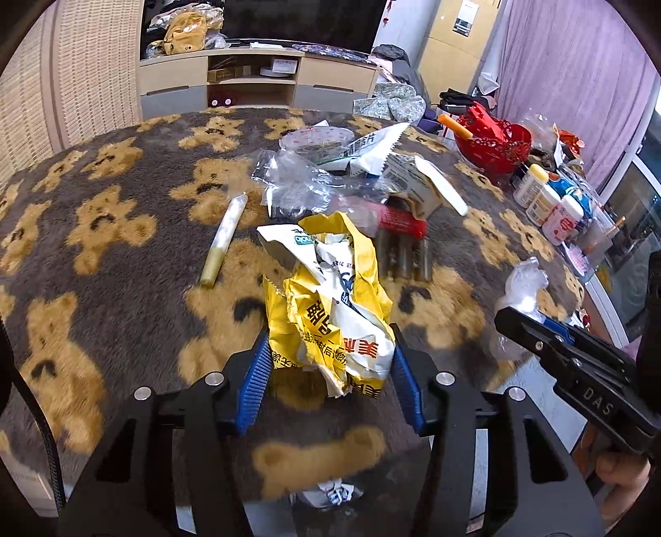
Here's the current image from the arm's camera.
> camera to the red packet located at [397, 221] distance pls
22 cm
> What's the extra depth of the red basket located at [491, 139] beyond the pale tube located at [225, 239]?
23 cm
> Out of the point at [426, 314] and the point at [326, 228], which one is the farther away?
the point at [426, 314]
